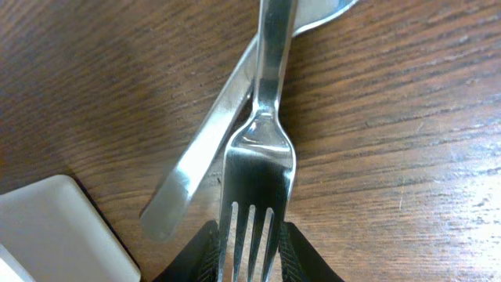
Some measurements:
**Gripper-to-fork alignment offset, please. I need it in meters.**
0.004 meters right, 0.031 meters up

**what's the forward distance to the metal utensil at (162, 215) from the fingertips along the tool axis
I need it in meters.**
About 0.029 meters

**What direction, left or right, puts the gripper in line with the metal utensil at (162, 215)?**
Left

